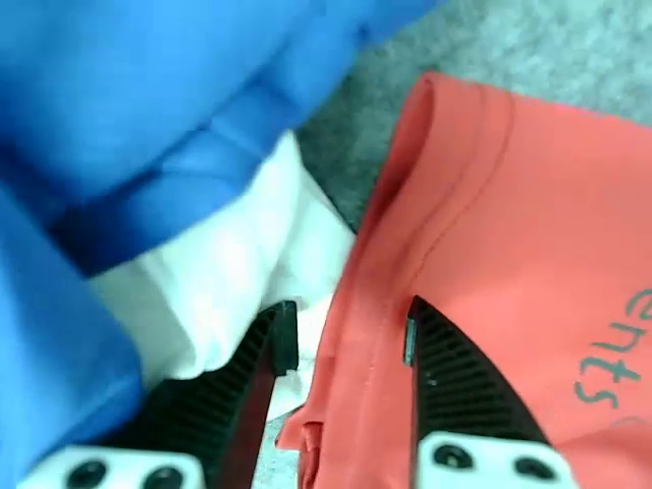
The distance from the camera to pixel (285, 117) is 11 centimetres.
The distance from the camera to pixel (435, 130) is 12 centimetres.
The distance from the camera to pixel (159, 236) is 10 centimetres.
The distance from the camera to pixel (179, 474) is 7 centimetres.
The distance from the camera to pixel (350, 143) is 13 centimetres.
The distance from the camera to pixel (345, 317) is 14 centimetres.
